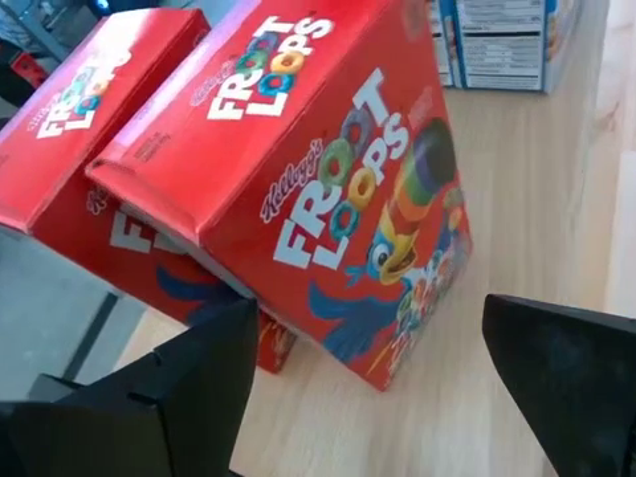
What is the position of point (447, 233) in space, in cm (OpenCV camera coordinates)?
(4.6, -0.2, 15.1)

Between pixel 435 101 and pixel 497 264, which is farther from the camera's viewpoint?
pixel 497 264

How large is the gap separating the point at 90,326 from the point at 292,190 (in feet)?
6.106

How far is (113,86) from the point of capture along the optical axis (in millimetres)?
108

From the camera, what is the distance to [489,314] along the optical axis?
10.1 cm

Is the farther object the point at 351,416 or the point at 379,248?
the point at 351,416

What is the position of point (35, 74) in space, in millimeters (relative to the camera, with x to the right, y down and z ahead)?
(-1756, -1017, 2700)

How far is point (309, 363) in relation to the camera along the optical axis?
0.598 feet

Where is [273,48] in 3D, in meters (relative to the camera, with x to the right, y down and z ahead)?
(-0.009, -0.039, 0.088)

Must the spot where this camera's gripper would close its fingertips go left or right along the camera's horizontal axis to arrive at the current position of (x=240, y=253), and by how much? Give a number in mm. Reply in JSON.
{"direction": "left", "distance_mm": 28}

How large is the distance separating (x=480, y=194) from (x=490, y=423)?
0.320ft

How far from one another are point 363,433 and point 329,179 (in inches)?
4.36

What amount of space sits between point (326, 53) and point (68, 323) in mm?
1974

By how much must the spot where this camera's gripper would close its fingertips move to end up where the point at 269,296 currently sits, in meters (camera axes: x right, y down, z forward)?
(-0.023, -0.008, -0.017)

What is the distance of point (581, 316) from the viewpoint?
7.8 centimetres

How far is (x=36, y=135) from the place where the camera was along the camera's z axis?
0.357 ft

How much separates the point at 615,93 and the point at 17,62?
125.94 inches

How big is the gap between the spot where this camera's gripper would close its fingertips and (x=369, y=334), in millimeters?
26

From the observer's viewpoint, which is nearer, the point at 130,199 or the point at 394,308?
the point at 130,199

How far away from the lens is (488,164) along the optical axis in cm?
19.9

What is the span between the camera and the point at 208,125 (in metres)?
0.083

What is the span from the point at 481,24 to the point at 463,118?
45mm

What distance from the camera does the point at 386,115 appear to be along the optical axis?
97mm

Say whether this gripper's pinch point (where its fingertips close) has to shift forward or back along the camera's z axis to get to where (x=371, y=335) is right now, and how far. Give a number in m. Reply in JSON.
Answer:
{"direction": "forward", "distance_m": 0.026}

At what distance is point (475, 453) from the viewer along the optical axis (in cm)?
14.2

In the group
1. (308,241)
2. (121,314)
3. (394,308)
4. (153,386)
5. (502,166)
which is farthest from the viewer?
(121,314)

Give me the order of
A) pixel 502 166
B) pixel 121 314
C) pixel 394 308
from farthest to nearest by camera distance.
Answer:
pixel 121 314, pixel 502 166, pixel 394 308
